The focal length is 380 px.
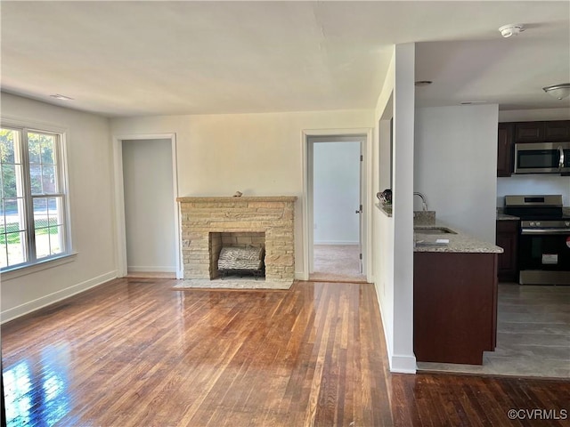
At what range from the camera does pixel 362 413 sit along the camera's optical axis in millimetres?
2324

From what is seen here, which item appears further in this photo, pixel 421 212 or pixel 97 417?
pixel 421 212

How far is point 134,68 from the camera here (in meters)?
3.20

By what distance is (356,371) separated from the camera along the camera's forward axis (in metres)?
2.83

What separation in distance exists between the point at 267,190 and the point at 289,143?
0.74 meters

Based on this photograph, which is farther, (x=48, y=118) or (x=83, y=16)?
(x=48, y=118)

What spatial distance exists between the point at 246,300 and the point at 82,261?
2338 mm

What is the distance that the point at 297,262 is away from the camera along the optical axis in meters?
5.45

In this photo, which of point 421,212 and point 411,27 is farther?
point 421,212

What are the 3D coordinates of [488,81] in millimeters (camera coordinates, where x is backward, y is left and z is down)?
(-3715, -1977, -1285)

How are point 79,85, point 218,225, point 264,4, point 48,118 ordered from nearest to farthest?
1. point 264,4
2. point 79,85
3. point 48,118
4. point 218,225

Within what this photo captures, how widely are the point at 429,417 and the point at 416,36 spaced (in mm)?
2398

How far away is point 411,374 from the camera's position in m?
2.79

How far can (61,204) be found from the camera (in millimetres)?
4848

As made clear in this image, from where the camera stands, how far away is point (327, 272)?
5895 millimetres

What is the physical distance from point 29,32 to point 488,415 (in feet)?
12.1

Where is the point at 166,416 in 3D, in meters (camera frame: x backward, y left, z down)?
(-2.33, 0.72, 1.24)

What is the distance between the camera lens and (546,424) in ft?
7.20

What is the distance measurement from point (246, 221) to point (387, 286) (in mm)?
2577

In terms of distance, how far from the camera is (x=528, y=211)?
5461 mm

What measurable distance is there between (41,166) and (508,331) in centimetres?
532

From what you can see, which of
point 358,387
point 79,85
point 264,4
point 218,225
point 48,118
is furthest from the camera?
point 218,225

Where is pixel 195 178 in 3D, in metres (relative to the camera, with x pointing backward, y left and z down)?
(-5.60, 1.31, -0.52)
